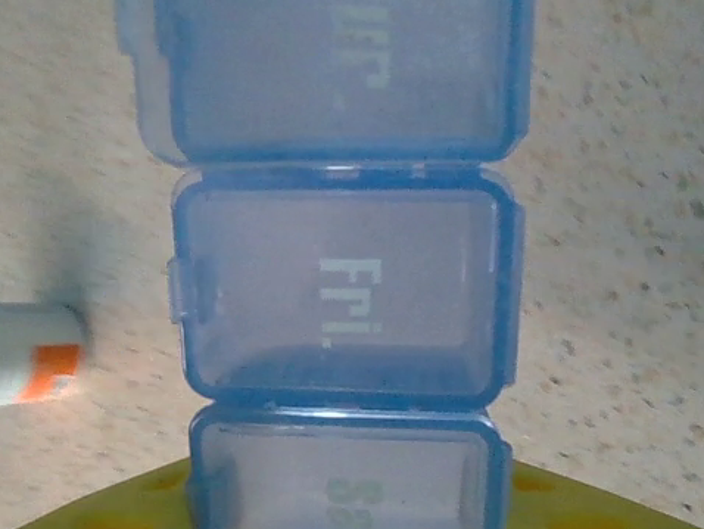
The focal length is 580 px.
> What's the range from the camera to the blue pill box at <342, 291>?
6.5 cm
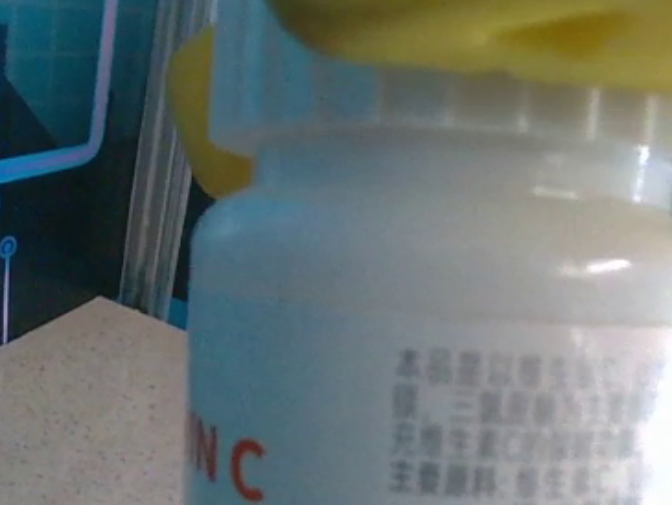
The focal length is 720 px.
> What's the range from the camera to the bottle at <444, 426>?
4.4 cm
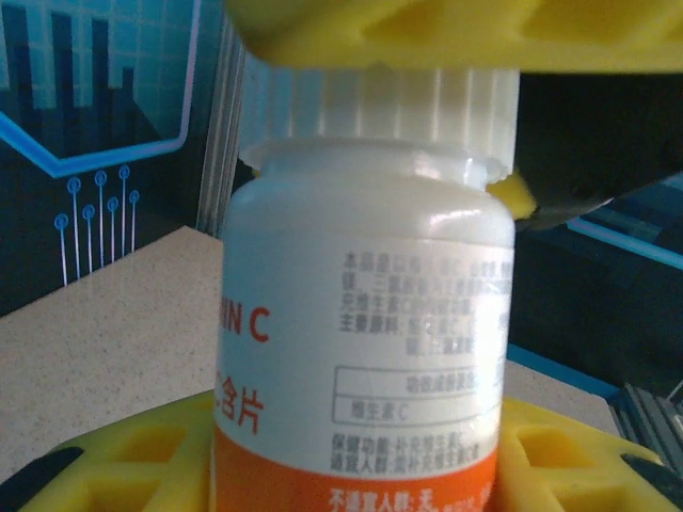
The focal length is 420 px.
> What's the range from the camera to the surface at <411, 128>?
5.2 cm
